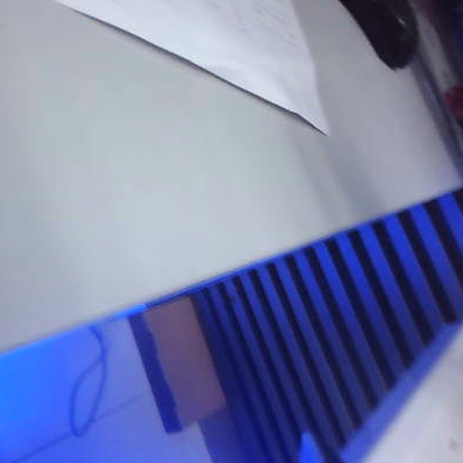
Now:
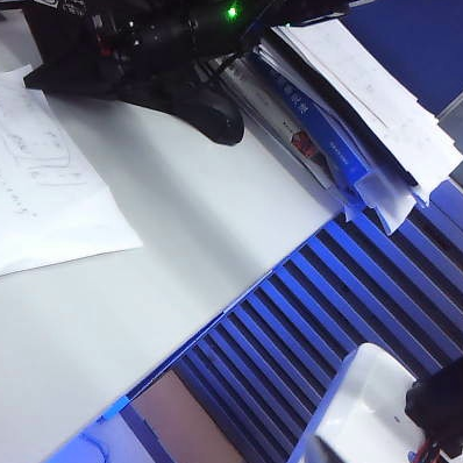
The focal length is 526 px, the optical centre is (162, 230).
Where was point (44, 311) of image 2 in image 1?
[216, 134]
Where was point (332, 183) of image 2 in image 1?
out of view
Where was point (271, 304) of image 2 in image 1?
[317, 266]
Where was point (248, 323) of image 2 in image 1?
[284, 278]
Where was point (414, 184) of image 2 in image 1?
out of view
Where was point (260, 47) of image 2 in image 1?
out of view
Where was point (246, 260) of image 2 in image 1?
[391, 186]
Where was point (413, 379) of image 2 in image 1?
out of view
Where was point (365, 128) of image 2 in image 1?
out of view
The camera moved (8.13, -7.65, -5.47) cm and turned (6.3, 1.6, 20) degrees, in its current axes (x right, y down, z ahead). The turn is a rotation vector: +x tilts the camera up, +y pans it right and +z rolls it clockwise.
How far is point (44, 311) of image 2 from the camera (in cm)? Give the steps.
Match in image 1: (216, 134)
Lens distortion: small
Corrected for the turn = (216, 134) rotated by (-6.3, -1.6, -20) degrees = (175, 182)
Disparity in x = 175 - 44 = 131 px
Pixels from centre = 175 - 162 = 13 px
Depth = (focal length * move right - pixels from centre * move ahead) / disparity = (526 * 8.13 - 13 * (-5.47)) / 131 = (4276.38 - (-71.11)) / 131 = 4347.49 / 131 = 33.2 cm
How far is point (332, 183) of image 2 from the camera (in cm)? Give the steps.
Match in image 1: out of view, so can't triangulate
Depth ~ 71.2 cm
